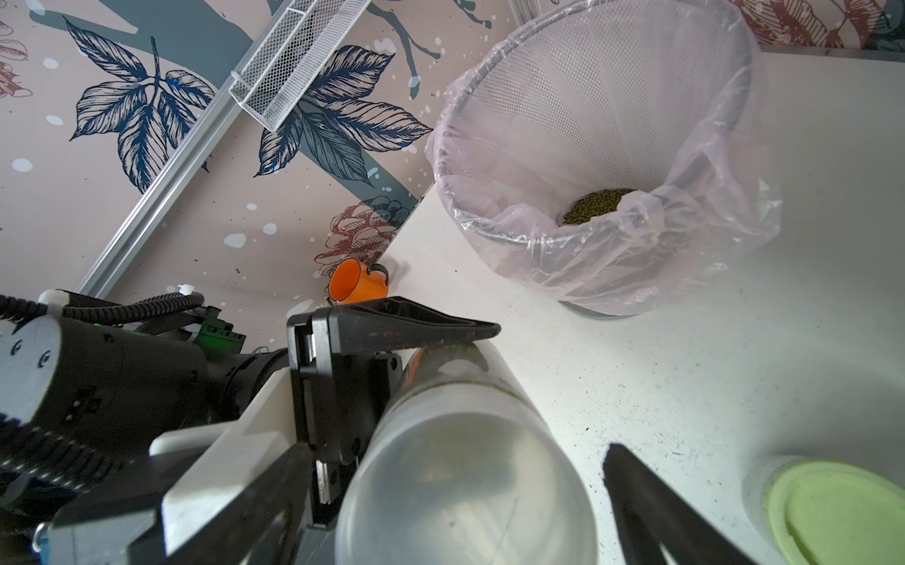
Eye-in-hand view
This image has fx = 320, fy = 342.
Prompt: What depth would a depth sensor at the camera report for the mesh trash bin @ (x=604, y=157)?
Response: approximately 421 mm

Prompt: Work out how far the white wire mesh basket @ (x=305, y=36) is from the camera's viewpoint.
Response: approximately 477 mm

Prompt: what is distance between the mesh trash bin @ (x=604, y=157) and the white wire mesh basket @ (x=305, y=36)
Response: approximately 467 mm

